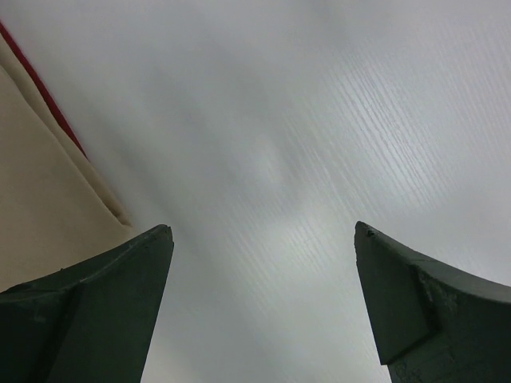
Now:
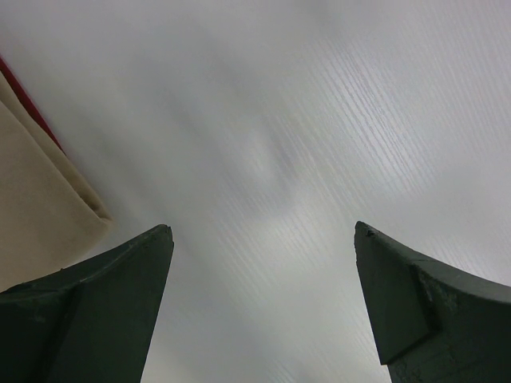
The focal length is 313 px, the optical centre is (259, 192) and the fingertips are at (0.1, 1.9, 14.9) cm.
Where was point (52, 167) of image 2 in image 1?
[79, 174]
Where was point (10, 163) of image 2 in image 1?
[41, 171]
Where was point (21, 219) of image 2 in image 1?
[49, 223]
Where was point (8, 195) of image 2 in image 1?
[38, 200]
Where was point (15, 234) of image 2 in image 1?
[43, 238]
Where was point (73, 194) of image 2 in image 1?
[96, 200]
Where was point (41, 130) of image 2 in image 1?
[68, 139]
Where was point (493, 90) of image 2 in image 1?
[509, 107]
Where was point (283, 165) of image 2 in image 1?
[297, 176]
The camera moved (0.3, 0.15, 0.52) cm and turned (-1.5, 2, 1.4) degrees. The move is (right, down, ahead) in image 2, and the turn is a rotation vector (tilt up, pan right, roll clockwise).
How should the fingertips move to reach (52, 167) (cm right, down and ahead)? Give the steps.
In image 1: (79, 174)
Lens distortion: small, but the shift is too small to rely on once the turn is undone
Depth by eye ~ 17.1 cm
Right of the camera ~ -11.5 cm
Down from the camera ~ -1.4 cm
Offset = (right, down, depth) - fingertips = (-11.5, -1.4, 17.1) - (0.1, 1.9, 14.9) = (-11.6, -3.3, 2.2) cm
Would closing now pinch that exact spot? no
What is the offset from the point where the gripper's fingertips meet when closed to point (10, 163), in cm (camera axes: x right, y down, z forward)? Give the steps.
In image 1: (41, 171)
Lens distortion: small, but the shift is too small to rely on once the turn is undone
Depth by eye ~ 16.5 cm
Right of the camera ~ -13.3 cm
Down from the camera ~ -1.5 cm
Offset = (right, down, depth) - fingertips = (-13.3, -1.5, 16.5) - (0.1, 1.9, 14.9) = (-13.4, -3.4, 1.6) cm
Would closing now pinch that exact spot? no
